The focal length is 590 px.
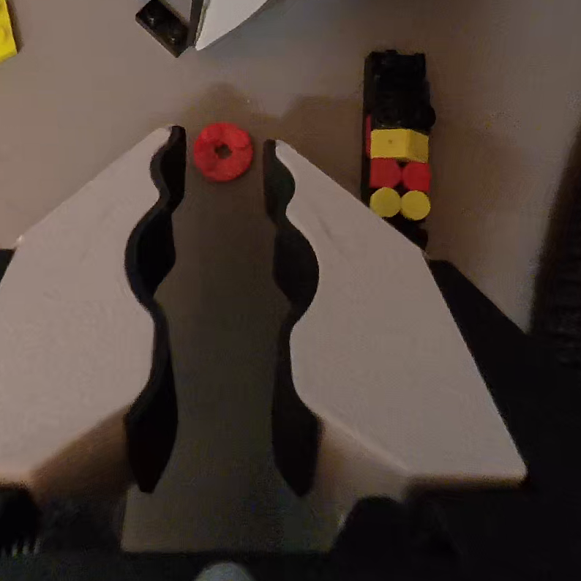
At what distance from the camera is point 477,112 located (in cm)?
17.5

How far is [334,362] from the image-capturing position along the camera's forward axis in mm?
80

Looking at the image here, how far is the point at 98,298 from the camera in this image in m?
0.09

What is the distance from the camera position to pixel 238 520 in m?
0.15

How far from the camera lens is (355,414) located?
0.245 ft

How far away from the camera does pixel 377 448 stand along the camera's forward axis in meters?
0.07

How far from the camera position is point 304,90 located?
163 millimetres

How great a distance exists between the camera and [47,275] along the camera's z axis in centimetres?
8.8

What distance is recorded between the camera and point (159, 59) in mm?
154
